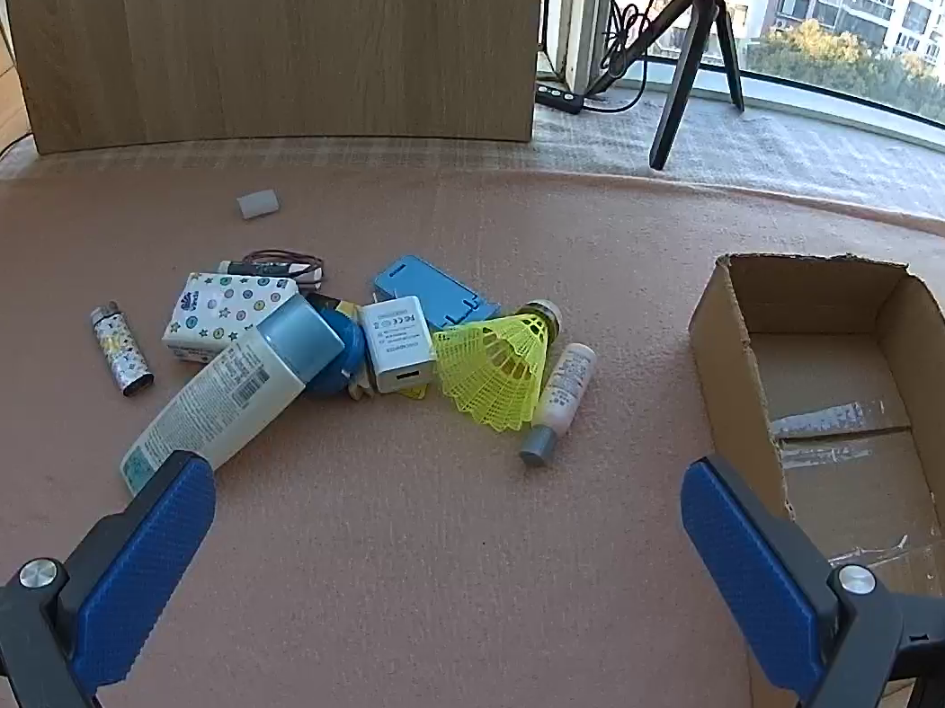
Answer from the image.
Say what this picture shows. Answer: Two blue-padded gripper fingers frame a cluster of small household items on a pinkish surface, with an open box on the right and a window behind.
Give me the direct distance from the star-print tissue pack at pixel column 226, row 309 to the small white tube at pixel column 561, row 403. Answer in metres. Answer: ~0.197 m.
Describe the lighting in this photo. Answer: Daylight comes in through the window at the upper right, and the scene is evenly lit without harsh shadows.
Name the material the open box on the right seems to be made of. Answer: Brown cardboard
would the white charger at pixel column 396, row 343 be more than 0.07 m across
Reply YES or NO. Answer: NO.
